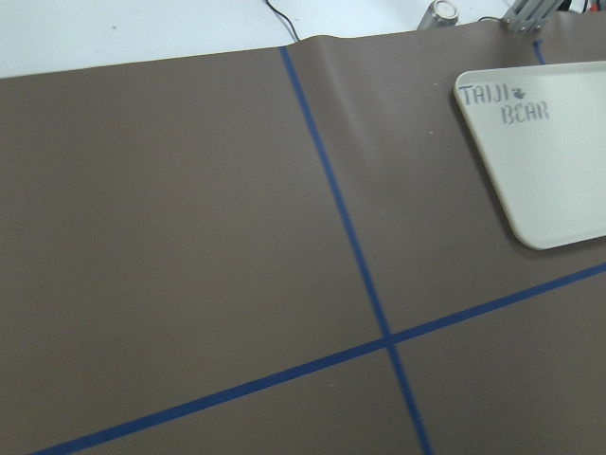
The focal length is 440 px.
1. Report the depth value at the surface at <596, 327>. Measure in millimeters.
514 mm
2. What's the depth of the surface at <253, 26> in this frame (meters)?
0.725 m
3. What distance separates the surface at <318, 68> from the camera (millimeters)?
578 mm
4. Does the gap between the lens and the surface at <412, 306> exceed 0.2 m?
yes
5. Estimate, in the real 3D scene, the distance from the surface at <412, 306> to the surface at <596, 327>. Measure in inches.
9.1 in
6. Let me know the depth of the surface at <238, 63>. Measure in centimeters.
56.0 cm
